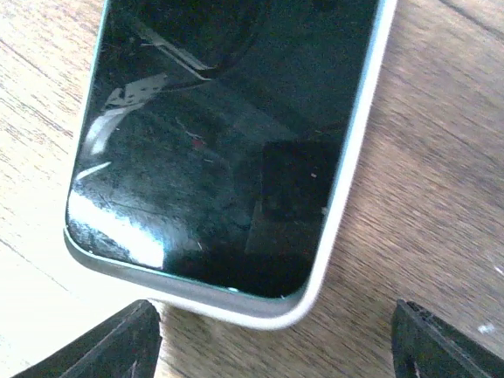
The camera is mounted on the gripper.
Operator: Vertical offset of the phone @ [230, 99] w.r.t. gripper axis, tool frame. (Unit: cm) Answer in JSON. Use signs: + is down.
Robot: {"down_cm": -5.7}
Operator: Relative to the gripper, is the phone @ [230, 99] on the left? Answer in JSON.
Robot: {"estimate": true}
Operator: I want to know how far the phone @ [230, 99] is from the camera. (Unit: cm) Answer in JSON.
Robot: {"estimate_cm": 9.3}
